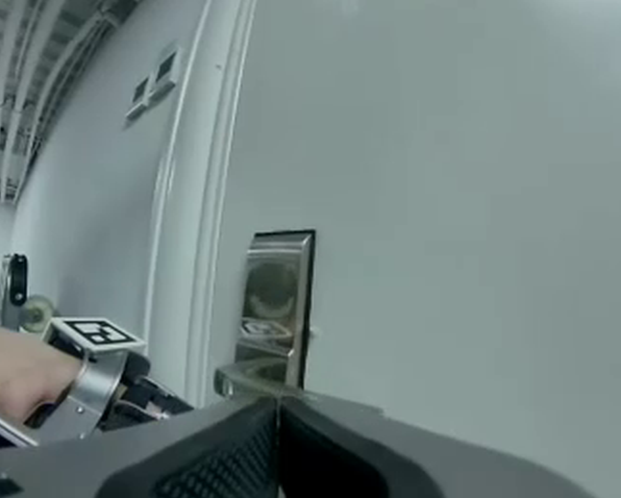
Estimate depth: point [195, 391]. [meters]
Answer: 0.294
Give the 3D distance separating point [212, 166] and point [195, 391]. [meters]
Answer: 0.268
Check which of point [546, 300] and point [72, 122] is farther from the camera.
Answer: point [72, 122]
